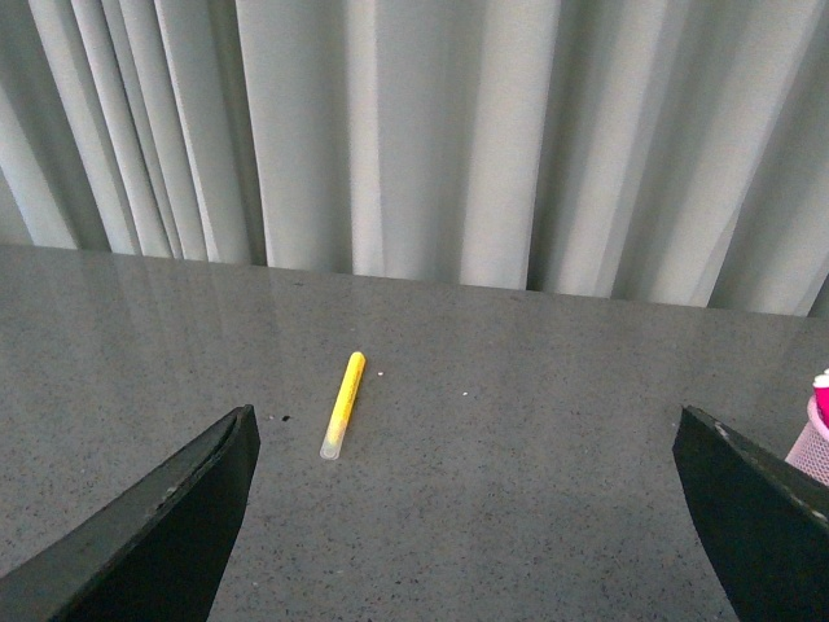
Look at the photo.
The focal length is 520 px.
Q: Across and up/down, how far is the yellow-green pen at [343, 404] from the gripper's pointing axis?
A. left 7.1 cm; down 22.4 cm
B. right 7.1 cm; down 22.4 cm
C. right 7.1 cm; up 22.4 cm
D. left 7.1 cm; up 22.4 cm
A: A.
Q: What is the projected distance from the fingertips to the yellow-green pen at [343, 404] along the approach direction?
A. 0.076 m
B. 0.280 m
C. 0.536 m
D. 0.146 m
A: B.
